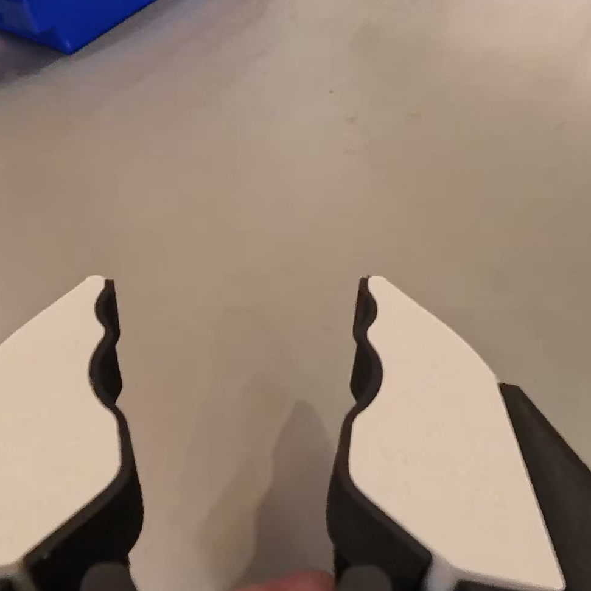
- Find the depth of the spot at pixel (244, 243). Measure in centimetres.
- Roughly 24 cm
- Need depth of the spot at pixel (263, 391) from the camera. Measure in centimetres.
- Roughly 19 cm
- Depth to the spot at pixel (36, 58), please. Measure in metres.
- Roughly 0.40 m
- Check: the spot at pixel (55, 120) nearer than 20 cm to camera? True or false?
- False
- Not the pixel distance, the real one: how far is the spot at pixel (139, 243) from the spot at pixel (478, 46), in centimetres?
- Roughly 24 cm
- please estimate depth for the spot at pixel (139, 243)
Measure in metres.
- Roughly 0.25 m
